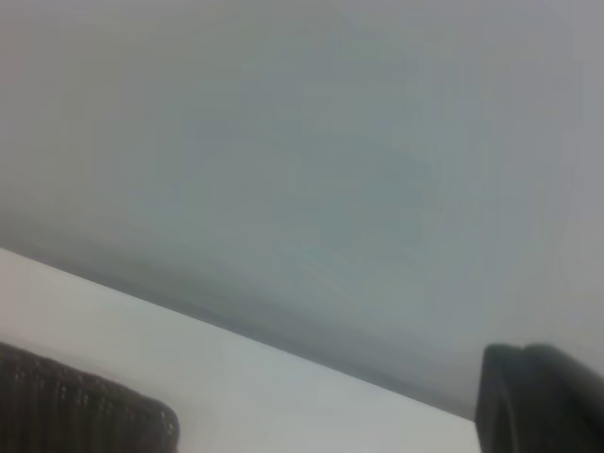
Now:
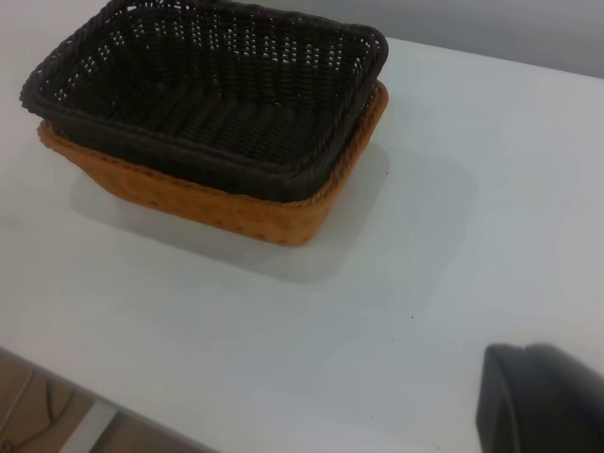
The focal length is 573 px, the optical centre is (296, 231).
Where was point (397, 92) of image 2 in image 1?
[202, 404]
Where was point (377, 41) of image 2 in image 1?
[170, 425]
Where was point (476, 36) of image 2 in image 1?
[284, 323]
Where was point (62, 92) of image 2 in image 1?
out of view
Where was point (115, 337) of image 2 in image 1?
out of view
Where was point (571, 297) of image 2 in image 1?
out of view
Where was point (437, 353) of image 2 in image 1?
out of view
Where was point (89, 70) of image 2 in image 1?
out of view
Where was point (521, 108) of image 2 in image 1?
[314, 432]
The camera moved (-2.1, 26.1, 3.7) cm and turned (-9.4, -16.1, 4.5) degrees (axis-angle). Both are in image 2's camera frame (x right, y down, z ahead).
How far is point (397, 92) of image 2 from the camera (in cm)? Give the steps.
In image 1: (202, 404)
Lens distortion: small
Without the rotation = (202, 404) rotated by (9.4, 16.1, -4.5) degrees = (375, 305)
Disparity in y = 305 - 92 = 213 px
Pixels from centre = 305 - 231 = 74 px
Depth = (focal length × move down - pixels from centre × move ahead) / disparity = (573 × 26.1 - 74 × 3.7) / 213 = (14955.3 - 273.8) / 213 = 14681.5 / 213 = 68.9 cm
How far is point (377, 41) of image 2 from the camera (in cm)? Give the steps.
In image 1: (170, 425)
Lens distortion: small
Without the rotation = (170, 425) rotated by (9.4, 16.1, -4.5) degrees = (346, 324)
Disparity in y = 324 - 41 = 283 px
Pixels from centre = 324 - 231 = 93 px
Depth = (focal length × move down - pixels from centre × move ahead) / disparity = (573 × 26.1 - 93 × 3.7) / 283 = (14955.3 - 344.1) / 283 = 14611.2 / 283 = 51.6 cm
